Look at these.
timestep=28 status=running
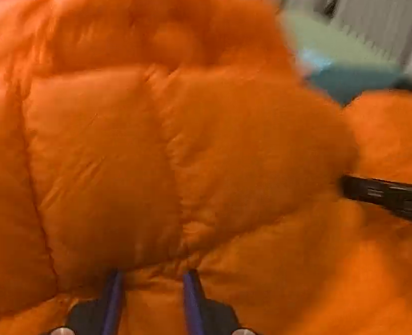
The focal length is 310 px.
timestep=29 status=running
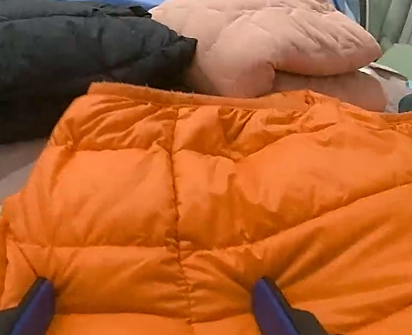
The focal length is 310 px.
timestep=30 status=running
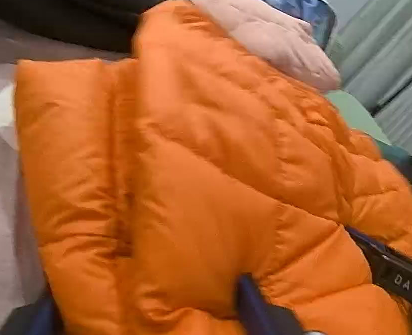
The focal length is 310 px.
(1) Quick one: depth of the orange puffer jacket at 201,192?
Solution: 109 millimeters
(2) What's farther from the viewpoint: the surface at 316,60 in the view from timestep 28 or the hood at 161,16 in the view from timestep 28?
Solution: the surface at 316,60 in the view from timestep 28
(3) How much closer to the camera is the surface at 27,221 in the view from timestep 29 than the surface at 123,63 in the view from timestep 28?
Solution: 31 millimeters
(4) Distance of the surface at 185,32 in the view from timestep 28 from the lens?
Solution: 165 millimeters
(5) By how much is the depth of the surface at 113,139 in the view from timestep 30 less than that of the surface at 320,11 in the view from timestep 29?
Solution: 180 millimeters
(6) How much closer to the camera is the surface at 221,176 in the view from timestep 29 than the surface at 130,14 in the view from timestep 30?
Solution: 106 millimeters
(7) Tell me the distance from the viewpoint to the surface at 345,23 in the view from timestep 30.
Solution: 1496 millimeters
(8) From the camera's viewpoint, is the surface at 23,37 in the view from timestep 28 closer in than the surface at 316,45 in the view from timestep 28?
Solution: yes
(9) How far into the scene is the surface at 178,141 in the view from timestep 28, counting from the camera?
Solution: 132 millimeters
